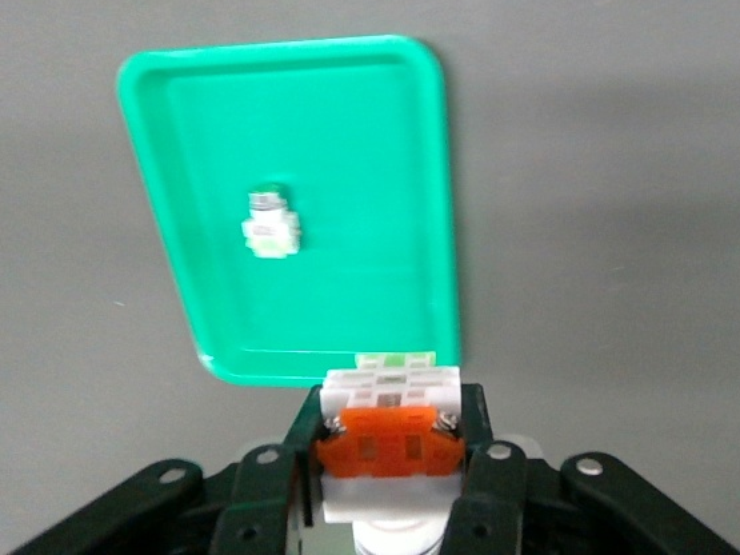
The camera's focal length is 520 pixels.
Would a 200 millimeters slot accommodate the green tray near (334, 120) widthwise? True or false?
False.

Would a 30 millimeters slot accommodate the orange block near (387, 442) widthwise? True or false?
True.

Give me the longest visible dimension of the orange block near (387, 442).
close to 3.8 centimeters

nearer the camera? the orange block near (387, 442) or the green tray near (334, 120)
Should be the orange block.

